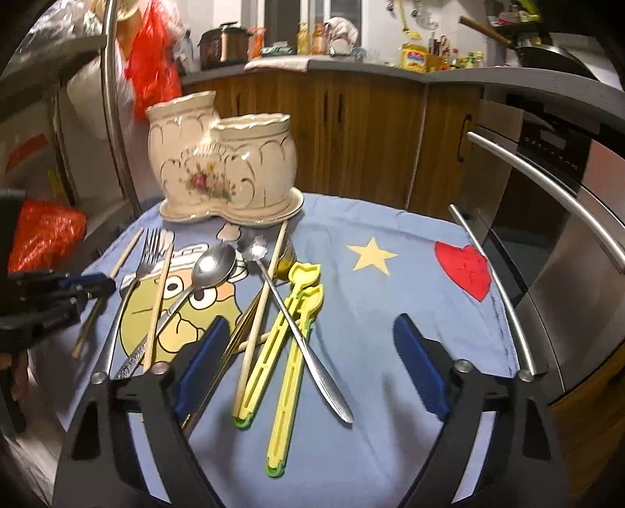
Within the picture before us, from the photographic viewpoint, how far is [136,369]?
0.128m

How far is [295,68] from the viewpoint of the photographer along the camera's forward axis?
772 millimetres

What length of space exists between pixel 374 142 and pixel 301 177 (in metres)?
0.397

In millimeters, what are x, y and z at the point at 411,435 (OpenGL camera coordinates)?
(60, -105, -103)

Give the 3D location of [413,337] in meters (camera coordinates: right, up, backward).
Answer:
(0.044, -0.035, -0.092)

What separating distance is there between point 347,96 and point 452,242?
90.3 centimetres

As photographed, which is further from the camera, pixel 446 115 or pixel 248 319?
pixel 446 115

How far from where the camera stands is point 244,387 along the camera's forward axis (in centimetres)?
12.4

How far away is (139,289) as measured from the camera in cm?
18.9

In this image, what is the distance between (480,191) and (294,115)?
0.827 m

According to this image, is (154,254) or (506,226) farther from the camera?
(506,226)

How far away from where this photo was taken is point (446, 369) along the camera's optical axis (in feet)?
0.230

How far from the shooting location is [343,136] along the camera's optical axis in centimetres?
98.2

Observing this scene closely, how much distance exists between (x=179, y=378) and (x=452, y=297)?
8.25 inches

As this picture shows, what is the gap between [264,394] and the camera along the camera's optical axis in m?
0.128

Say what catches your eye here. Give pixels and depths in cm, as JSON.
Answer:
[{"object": "long-handled steel spoon", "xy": [297, 336], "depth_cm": 15.0}]

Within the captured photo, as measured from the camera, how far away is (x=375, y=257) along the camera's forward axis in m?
0.228

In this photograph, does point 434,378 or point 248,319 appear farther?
point 248,319
